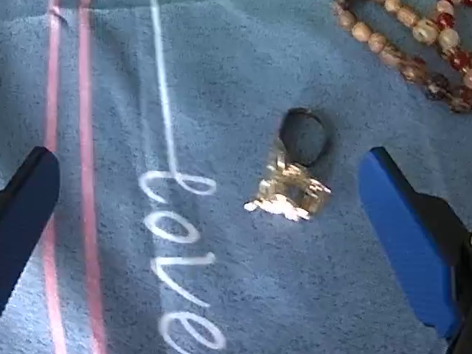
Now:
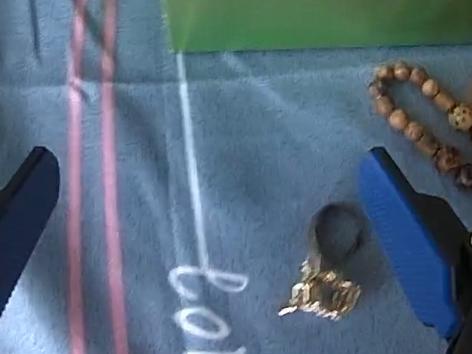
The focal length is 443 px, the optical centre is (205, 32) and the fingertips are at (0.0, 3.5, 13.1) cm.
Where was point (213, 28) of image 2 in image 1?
out of view
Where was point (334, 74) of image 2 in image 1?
out of view
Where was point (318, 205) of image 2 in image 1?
[283, 109]
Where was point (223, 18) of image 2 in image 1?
out of view
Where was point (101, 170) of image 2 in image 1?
[77, 85]
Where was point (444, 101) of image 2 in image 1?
[407, 16]
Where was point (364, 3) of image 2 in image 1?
out of view
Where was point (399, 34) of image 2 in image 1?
out of view
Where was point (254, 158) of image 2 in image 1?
[220, 69]
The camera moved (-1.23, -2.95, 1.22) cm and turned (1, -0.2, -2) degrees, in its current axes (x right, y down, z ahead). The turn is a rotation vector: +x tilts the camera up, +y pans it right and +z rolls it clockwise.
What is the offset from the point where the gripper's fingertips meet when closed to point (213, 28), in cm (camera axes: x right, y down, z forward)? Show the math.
Same point in image 1: out of view, so can't triangulate
Estimated depth ≈ 17.3 cm
Right of the camera = (x − centre x) × depth / focal length = (213 − 205) × 17.3 / 443 = 0.3 cm
Down from the camera = (y − centre y) × depth / focal length = (28 − 32) × 17.3 / 443 = -0.2 cm
From the fingertips = (right, down, depth) − fingertips = (0.3, -0.2, 17.3) − (0.0, 3.5, 13.1) = (0.3, -3.7, 4.2) cm
Between the fingers? no
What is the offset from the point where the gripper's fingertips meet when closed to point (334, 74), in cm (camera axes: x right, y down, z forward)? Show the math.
Same point in image 1: out of view, so can't triangulate
Estimated depth ≈ 18.1 cm
Right of the camera = (x − centre x) × depth / focal length = (334 − 205) × 18.1 / 443 = 5.3 cm
Down from the camera = (y − centre y) × depth / focal length = (74 − 32) × 18.1 / 443 = 1.7 cm
From the fingertips = (right, down, depth) − fingertips = (5.3, 1.7, 18.1) − (0.0, 3.5, 13.1) = (5.3, -1.8, 5.0) cm
Between the fingers? no
